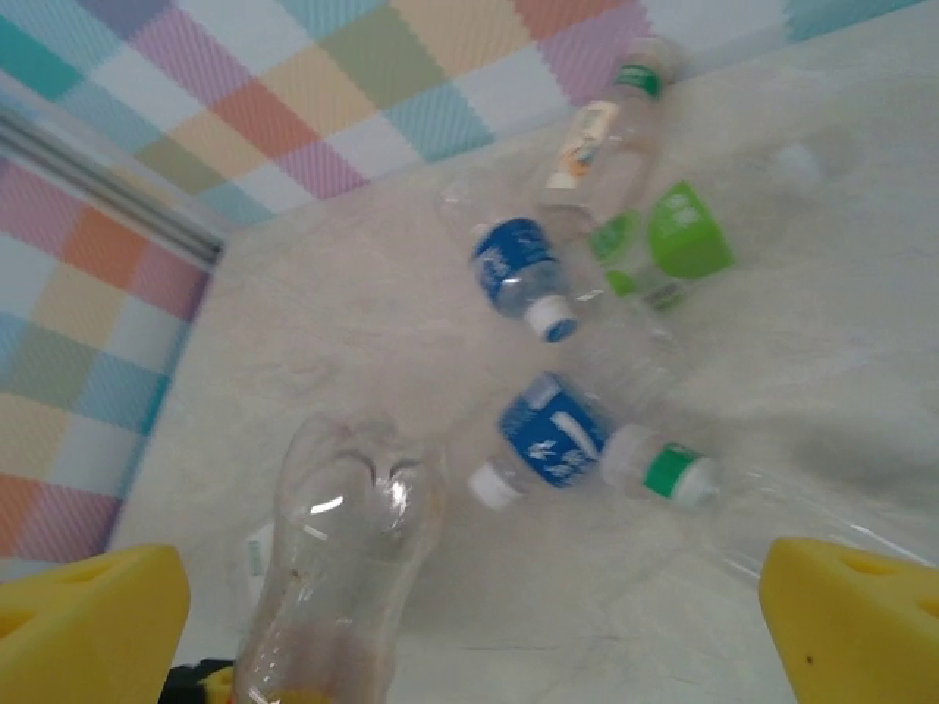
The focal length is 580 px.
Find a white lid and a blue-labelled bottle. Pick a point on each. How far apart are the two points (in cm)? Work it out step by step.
White lid: at (549, 316), depth ≈ 40.2 cm
Blue-labelled bottle: at (517, 267), depth ≈ 40.9 cm
Offset in the image plane ≈ 4.1 cm
Depth offset = 40.9 - 40.2 = 0.7 cm
Distance = √(offset in the image plane² + depth offset²) = √(4.1² + 0.7²) = 4.2 cm
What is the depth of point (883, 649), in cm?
6.8
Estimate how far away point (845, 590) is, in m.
0.074
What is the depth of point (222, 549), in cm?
55.8
